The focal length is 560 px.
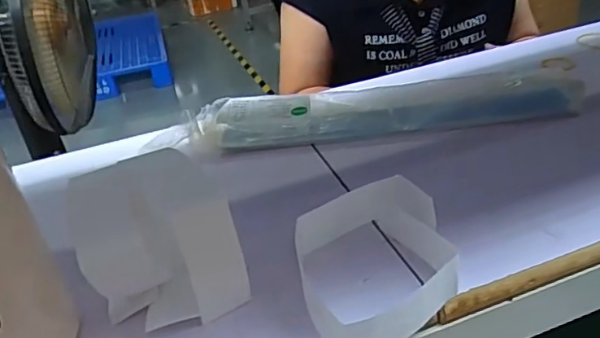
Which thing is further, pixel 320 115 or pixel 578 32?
pixel 578 32

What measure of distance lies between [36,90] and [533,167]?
2.603 ft

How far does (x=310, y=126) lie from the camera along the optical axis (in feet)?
1.55

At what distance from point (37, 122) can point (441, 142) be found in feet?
2.63

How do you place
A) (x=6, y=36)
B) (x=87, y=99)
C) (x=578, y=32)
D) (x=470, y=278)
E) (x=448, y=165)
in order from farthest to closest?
(x=87, y=99) → (x=6, y=36) → (x=578, y=32) → (x=448, y=165) → (x=470, y=278)

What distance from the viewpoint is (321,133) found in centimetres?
46.7

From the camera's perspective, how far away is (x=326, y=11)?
36.01 inches

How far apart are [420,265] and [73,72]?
0.91m

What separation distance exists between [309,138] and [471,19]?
602mm

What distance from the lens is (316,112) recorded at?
0.48 meters

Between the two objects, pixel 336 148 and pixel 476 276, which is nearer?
pixel 476 276

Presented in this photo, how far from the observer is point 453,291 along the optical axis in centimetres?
29.5

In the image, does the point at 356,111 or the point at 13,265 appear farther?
the point at 356,111

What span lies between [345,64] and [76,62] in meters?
0.51

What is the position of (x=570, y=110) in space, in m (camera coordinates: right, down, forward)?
(0.224, -0.048, 0.450)

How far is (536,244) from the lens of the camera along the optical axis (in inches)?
12.44

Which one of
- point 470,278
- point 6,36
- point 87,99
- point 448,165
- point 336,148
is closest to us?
point 470,278

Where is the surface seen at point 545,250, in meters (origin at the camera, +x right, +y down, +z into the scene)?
(0.139, 0.046, 0.309)

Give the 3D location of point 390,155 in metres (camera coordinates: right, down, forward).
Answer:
(0.070, -0.010, 0.426)

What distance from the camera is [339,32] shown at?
3.019 feet

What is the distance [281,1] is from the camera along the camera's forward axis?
0.96 m

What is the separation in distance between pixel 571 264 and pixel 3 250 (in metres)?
0.29

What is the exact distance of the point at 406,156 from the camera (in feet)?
1.39
